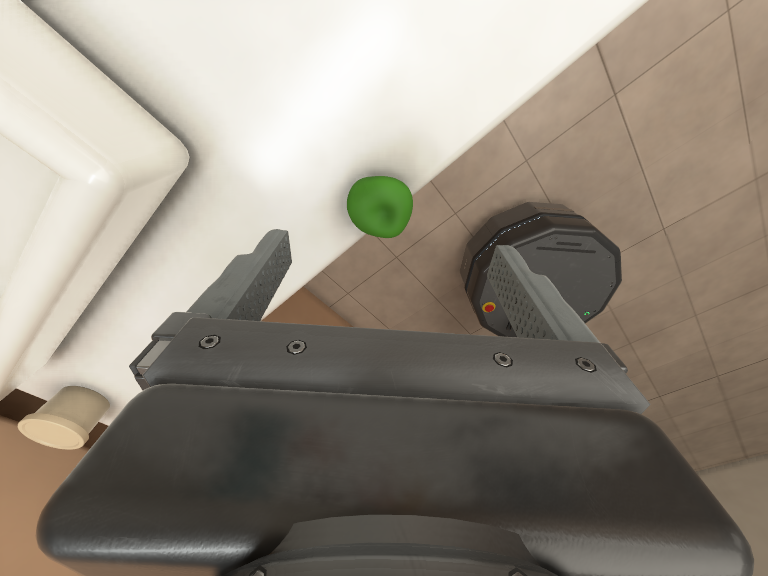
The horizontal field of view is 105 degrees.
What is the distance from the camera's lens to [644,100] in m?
0.944

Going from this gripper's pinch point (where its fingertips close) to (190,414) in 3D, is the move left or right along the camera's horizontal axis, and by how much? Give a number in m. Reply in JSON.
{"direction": "left", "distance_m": 0.040}

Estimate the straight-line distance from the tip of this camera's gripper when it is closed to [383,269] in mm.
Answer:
1160

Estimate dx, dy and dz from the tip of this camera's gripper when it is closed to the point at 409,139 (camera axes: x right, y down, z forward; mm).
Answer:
(16, -97, 67)

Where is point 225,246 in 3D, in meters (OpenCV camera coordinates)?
(-0.154, -0.040, 0.286)

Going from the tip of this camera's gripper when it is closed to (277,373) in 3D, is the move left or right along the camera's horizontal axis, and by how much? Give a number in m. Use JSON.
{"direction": "left", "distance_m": 0.028}

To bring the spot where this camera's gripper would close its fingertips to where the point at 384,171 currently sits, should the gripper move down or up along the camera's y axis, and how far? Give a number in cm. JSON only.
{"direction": "up", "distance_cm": 7.7}

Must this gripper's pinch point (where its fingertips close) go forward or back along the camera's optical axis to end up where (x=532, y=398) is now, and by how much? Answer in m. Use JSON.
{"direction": "back", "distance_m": 0.099}

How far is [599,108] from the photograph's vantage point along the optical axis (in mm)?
958

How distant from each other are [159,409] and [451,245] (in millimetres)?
1253

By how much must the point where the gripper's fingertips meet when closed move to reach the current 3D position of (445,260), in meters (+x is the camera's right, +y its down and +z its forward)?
(0.265, -0.101, 1.127)

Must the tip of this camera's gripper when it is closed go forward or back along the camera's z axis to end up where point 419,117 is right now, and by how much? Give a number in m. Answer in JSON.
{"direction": "forward", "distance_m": 0.059}

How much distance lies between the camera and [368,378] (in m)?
0.065

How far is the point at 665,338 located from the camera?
1.535m

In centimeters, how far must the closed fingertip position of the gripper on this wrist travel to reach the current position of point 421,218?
106.1

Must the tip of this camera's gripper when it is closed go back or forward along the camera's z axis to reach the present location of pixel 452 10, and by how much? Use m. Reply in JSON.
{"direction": "forward", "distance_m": 0.025}

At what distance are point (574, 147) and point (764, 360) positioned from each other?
1777 millimetres

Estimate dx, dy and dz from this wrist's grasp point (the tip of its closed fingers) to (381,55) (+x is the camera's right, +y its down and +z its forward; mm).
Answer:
(-6, -139, 38)

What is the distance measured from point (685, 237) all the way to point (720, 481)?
2371 millimetres

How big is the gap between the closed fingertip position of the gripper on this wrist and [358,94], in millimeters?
133
